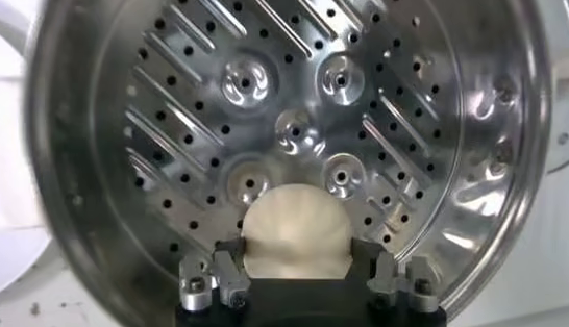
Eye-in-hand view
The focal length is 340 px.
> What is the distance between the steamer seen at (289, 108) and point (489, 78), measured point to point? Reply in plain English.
It's about 5.8 in.
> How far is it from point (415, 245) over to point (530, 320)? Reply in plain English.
~15.6 in
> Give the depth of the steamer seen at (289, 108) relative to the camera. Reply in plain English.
The steamer seen at (289, 108) sits about 9.9 in away.
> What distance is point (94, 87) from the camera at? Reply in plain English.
Looks like 7.9 in.
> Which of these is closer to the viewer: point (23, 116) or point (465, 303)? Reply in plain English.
Pretty sure it's point (23, 116).
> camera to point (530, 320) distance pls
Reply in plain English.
Somewhere near 20.3 in.
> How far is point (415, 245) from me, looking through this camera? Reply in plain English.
Maybe 10.9 in.
